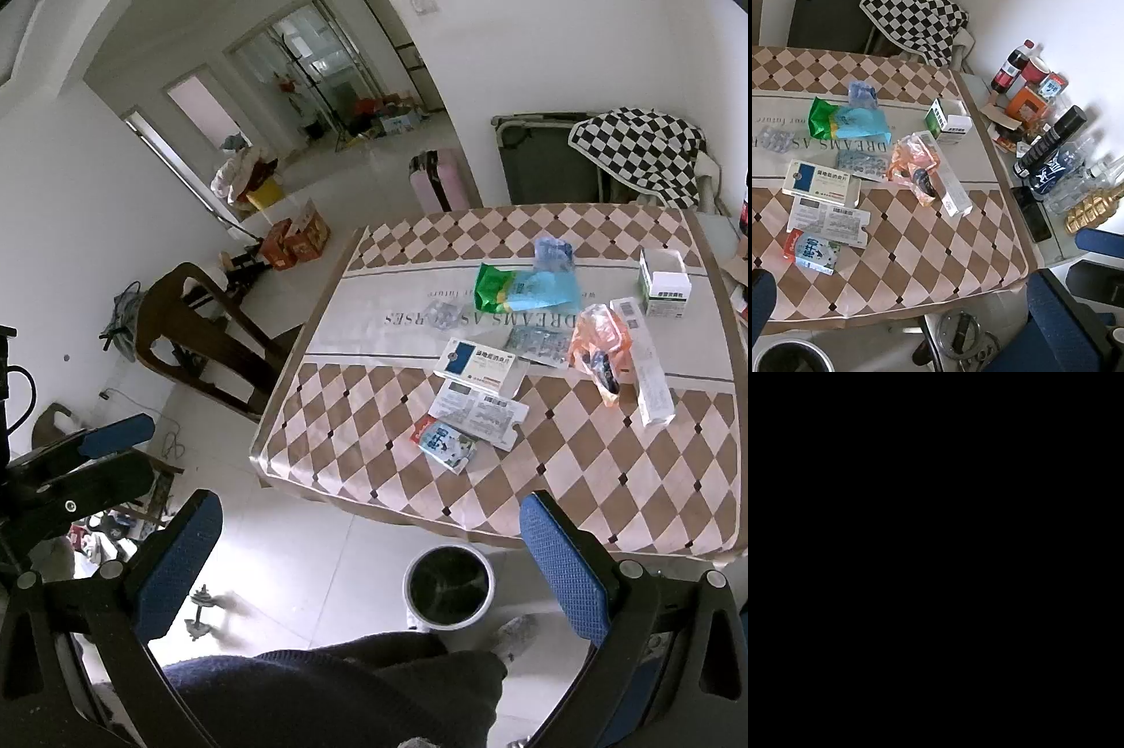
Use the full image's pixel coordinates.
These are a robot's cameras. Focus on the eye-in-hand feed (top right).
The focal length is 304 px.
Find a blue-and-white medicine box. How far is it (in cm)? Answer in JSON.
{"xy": [820, 182], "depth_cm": 64.0}
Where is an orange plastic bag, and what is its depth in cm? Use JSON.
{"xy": [915, 162], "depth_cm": 74.5}
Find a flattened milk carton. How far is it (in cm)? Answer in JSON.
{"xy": [815, 252], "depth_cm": 55.1}
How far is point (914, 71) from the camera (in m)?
0.969
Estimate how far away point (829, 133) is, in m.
0.710
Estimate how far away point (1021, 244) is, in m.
0.717
